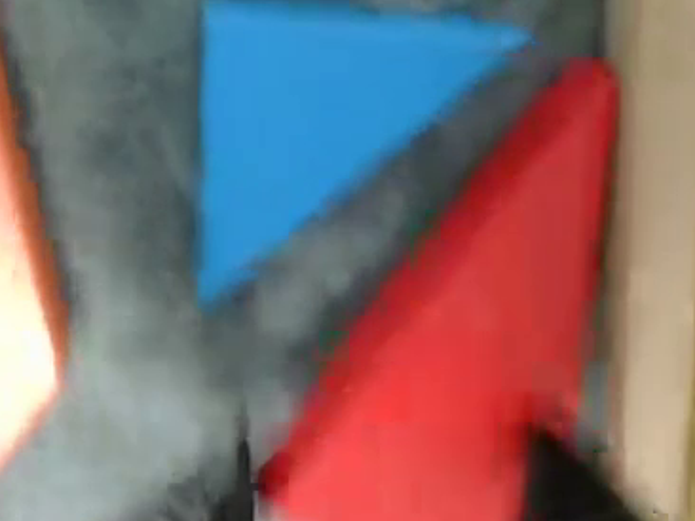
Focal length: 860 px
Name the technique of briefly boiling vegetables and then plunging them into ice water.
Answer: Blanching
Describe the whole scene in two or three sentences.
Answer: A blurry close-up shows a blue triangle and a larger red piece with a pointed top on a mottled grey surface. Part of an orange piece is visible at the left edge, and a tan strip runs down the right side. Dark shapes, probably the gripper's fingertips, appear along the bottom.
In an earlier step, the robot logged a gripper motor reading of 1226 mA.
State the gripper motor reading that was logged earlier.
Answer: The logged gripper motor reading was 1226 mA.
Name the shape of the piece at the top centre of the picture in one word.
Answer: Triangle
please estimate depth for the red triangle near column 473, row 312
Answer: 0.121 metres, roughly.
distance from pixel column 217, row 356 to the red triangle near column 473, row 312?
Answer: I'd say 0.050 metres.
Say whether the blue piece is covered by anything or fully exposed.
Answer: The blue piece is fully exposed, with nothing lying on top of it.
